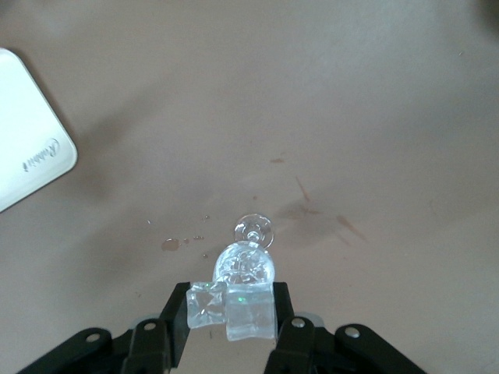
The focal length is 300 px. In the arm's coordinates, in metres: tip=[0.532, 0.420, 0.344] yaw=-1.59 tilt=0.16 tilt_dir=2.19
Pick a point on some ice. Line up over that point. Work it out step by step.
Ice: at (205, 295)
Going straight down, the gripper lands at: (231, 298)
Offset right in the picture ~ -0.009 m
Offset up in the picture ~ 0.012 m
Picture right, in the arm's axes = (cos(yaw), sin(yaw)) = (cos(-1.59), sin(-1.59)) = (-0.019, -1.000)
Picture up, in the arm's axes = (-sin(yaw), cos(yaw)) = (1.000, -0.019)
Move = offset right * picture right + offset up * picture up = -0.009 * (-0.019, -1.000) + 0.012 * (1.000, -0.019) = (0.012, 0.009) m
Target = tip + move = (0.532, 0.420) + (0.012, 0.009) = (0.544, 0.429) m
Length of the move = sqrt(0.012**2 + 0.009**2) = 0.015 m
Lined up before moving (within 0.02 m)? 0.015 < 0.02, so yes
